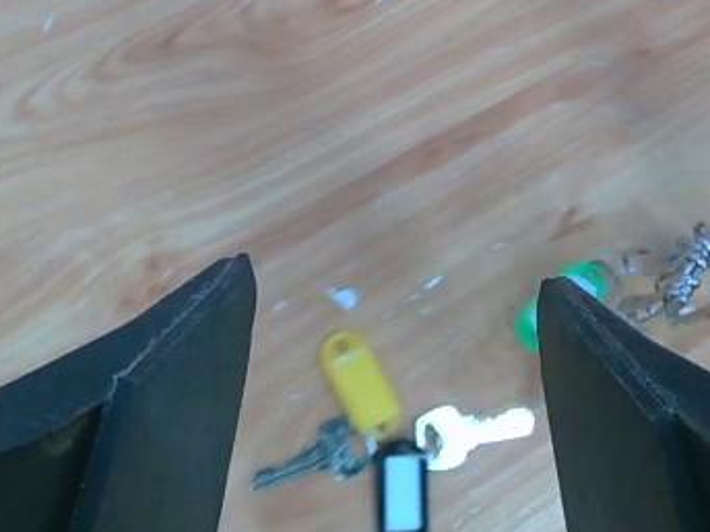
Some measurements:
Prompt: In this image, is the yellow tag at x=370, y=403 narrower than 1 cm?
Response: nope

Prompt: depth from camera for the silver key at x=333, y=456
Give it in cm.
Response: Approximately 34.0 cm.

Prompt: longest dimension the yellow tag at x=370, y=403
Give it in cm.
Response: About 4.9 cm, I think.

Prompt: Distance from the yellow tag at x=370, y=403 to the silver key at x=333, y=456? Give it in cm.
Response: Close to 2.7 cm.

